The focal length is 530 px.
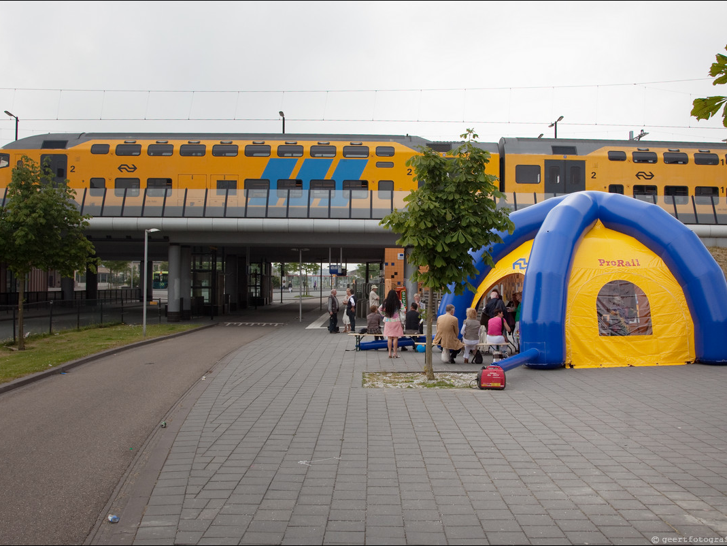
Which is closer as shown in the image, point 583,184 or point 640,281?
point 640,281

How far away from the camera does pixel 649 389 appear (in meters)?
9.24

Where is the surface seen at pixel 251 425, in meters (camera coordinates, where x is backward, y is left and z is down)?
(-7.00, 1.46, 1.99)

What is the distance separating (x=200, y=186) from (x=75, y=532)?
21.1m

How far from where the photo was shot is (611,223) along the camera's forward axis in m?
13.0

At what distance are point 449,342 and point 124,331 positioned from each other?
13.6 metres

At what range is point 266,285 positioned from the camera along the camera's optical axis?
46452 mm

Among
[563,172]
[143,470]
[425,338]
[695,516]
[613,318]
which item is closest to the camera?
[695,516]

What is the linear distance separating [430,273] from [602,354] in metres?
4.70

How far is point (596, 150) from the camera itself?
2335 centimetres

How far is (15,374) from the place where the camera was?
21.3ft

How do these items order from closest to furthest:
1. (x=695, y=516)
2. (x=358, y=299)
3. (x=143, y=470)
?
(x=695, y=516)
(x=143, y=470)
(x=358, y=299)

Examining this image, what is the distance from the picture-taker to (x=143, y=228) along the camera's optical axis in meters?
23.0

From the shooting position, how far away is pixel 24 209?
46.3 feet

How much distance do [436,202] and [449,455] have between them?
5.09 metres

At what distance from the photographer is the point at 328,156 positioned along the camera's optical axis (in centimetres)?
2350

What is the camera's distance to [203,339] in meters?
18.9

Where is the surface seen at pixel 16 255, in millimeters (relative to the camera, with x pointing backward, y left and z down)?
(-14379, 9385, -470)

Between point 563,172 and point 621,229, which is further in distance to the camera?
point 563,172

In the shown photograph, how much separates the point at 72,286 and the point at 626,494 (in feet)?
126

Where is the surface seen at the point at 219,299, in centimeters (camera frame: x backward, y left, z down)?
(-3129, 846, 154)

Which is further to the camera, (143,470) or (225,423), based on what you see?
(225,423)

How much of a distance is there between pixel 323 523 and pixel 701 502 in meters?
3.09
